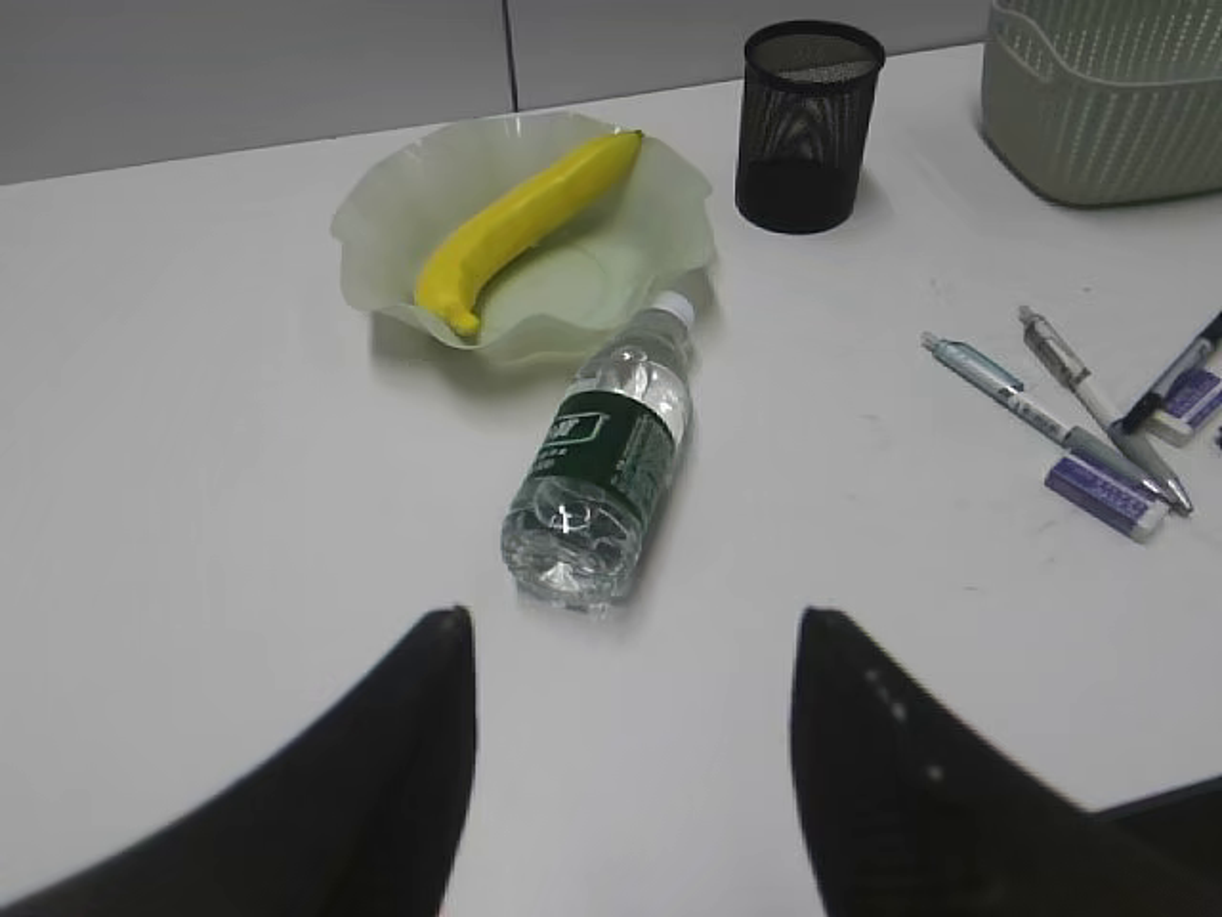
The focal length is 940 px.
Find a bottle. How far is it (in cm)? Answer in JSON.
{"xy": [600, 476], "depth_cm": 39.0}
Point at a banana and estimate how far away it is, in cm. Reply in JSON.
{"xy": [554, 195], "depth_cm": 56.1}
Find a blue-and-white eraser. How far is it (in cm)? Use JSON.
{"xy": [1117, 501], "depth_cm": 43.1}
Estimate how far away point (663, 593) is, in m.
0.418
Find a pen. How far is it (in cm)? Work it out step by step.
Position in the image: (1066, 367)
Edge pixels: (1019, 312), (1189, 511)
Span in the image = √((1189 − 1019)² + (511 − 312)²) = 262 px
Actual span ≈ 14.2 cm
Depth = focal length × actual span / span in the image = 940 × 14.2 / 262 = 50.9 cm
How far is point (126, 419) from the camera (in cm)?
50.2
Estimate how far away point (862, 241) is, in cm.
58.7
